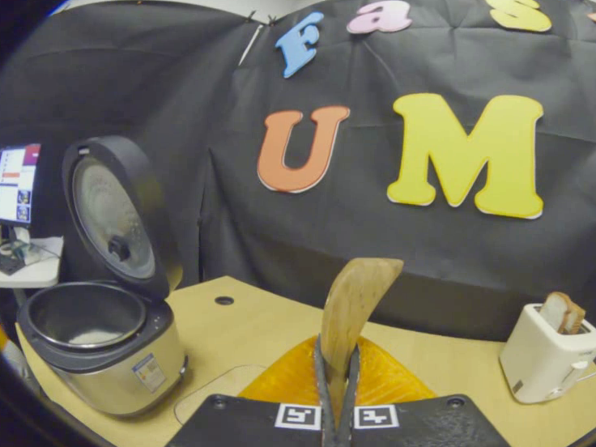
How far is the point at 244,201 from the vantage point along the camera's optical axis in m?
0.957

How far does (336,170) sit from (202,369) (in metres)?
0.637

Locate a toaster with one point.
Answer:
(548,352)

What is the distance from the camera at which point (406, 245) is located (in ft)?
1.882

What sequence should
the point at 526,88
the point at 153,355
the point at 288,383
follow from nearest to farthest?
the point at 288,383
the point at 153,355
the point at 526,88

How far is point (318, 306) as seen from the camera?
29.38 inches

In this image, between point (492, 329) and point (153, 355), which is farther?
point (492, 329)

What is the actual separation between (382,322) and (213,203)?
33.24 inches

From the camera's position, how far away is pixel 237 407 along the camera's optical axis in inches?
2.59

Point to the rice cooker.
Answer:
(103, 352)

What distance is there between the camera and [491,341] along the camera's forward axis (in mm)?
446

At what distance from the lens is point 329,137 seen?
74.8 centimetres

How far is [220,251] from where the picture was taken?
108.2cm

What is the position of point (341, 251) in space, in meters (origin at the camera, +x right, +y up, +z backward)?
(0.114, -0.082, -0.690)

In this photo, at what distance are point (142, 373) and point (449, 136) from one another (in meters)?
0.729

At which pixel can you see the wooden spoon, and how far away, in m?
(350,308), 0.111 m

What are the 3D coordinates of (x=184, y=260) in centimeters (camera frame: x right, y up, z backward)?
(-50.6, -17.3, -108.9)

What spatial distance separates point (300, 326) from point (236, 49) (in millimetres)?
1390

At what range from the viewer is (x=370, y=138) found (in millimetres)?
655

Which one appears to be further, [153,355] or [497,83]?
[497,83]
